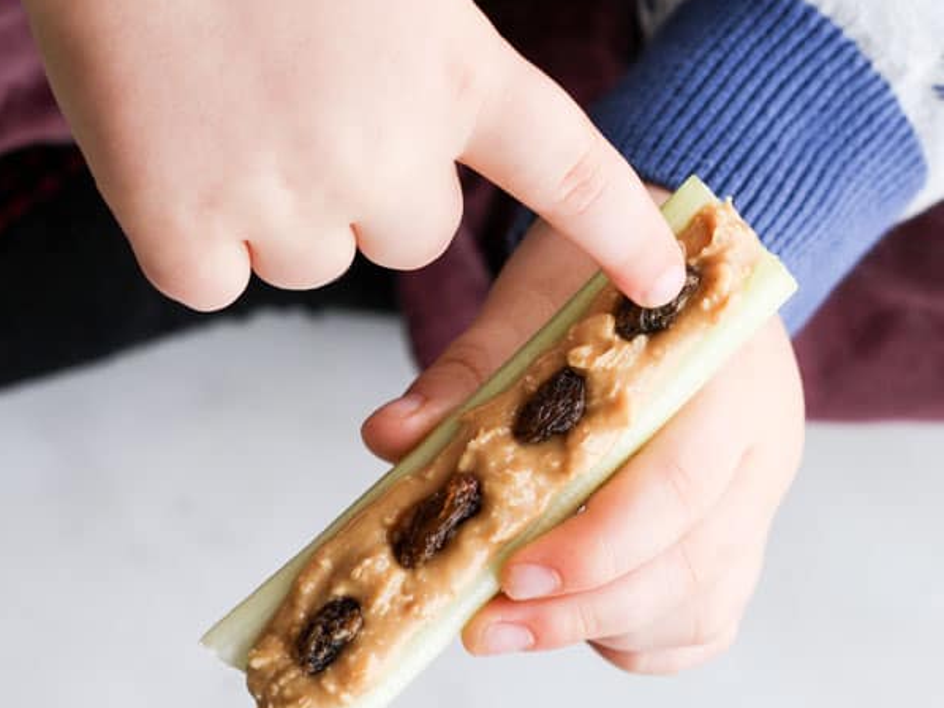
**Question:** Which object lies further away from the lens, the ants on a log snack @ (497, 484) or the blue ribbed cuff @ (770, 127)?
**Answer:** the blue ribbed cuff

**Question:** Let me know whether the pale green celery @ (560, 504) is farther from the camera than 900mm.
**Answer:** No

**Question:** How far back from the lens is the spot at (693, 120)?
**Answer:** Estimated at 414mm.

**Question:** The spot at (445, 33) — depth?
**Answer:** I'd say 341mm.

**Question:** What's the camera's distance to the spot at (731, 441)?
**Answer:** The depth is 392mm.

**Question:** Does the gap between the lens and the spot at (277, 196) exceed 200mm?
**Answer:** Yes

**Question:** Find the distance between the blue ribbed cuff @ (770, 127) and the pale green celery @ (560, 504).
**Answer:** Best guess: 87mm.

